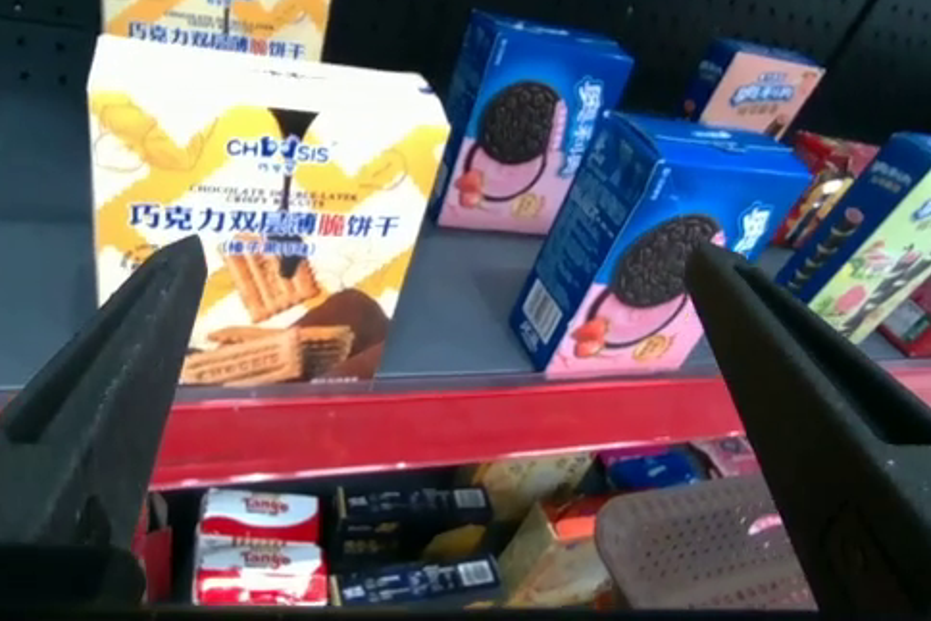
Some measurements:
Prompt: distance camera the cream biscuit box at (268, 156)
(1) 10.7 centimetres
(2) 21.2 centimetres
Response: (2) 21.2 centimetres

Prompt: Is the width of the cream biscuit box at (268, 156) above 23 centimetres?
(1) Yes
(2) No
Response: (2) No

